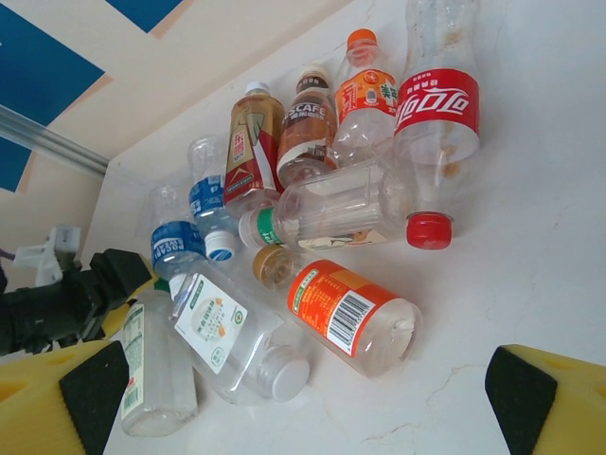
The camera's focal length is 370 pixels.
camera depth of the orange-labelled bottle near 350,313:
241 mm.
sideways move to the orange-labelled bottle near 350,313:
Right: 30 mm.
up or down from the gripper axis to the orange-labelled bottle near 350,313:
Down.
